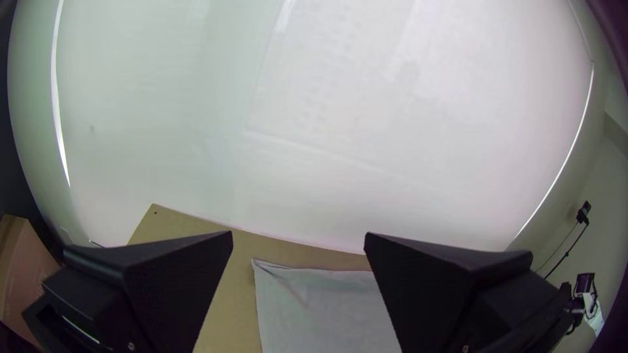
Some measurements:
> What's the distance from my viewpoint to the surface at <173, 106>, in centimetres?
36.9 centimetres
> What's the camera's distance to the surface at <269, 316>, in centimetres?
36.9 centimetres
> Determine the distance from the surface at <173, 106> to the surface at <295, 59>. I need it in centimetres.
24.4 centimetres
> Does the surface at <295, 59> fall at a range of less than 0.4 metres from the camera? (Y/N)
Y
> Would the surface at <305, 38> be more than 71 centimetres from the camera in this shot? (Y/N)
N
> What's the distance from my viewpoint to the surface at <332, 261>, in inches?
21.0 inches
